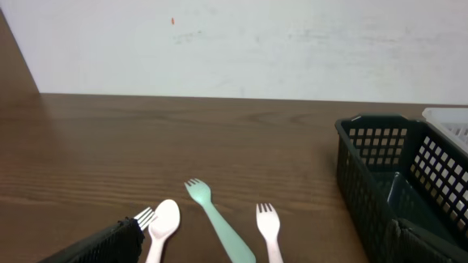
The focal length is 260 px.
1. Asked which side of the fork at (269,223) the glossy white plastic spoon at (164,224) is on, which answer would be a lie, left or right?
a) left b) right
b)
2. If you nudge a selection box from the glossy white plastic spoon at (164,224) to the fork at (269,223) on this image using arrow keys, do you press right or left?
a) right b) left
a)
